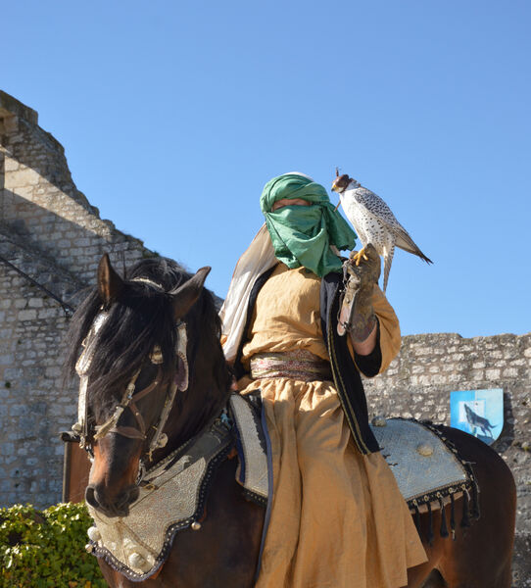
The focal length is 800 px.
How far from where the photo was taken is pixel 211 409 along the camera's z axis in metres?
2.94

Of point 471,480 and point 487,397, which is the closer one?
point 471,480

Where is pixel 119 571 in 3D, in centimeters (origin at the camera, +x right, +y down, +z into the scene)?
(-49, 93, 268)

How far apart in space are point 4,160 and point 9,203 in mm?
845

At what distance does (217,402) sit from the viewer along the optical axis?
2965 mm

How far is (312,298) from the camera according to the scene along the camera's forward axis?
11.3 feet

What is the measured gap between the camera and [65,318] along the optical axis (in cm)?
1228

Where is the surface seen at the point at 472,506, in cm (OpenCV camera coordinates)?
(93, 95, 359)

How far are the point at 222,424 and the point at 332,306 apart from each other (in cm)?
72

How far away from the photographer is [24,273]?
1277 centimetres

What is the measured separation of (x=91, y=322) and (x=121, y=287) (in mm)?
161

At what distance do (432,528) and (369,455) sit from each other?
1.65 feet

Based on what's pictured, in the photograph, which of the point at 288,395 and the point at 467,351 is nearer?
the point at 288,395

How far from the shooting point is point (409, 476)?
11.3 feet

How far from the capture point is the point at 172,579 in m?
2.64

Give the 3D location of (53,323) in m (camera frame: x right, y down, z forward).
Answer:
(-3.30, 0.46, 12.41)

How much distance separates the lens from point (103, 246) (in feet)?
44.1

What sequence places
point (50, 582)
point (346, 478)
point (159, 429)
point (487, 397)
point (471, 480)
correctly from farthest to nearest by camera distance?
1. point (487, 397)
2. point (50, 582)
3. point (471, 480)
4. point (346, 478)
5. point (159, 429)

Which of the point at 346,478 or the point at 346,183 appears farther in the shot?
the point at 346,183

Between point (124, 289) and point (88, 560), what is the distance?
328cm

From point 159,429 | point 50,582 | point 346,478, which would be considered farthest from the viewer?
point 50,582

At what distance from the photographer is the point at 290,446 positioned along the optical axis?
3039 millimetres

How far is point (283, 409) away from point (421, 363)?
7442 millimetres
